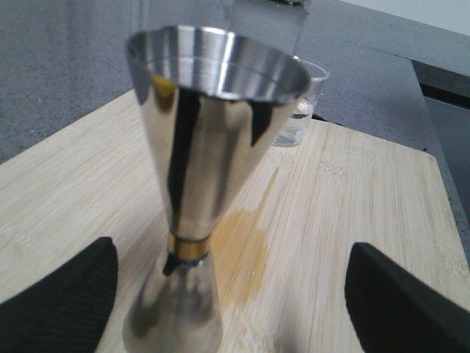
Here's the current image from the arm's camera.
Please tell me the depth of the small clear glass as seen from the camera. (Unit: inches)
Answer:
11.3 inches
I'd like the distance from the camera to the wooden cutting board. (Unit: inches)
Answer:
7.9 inches
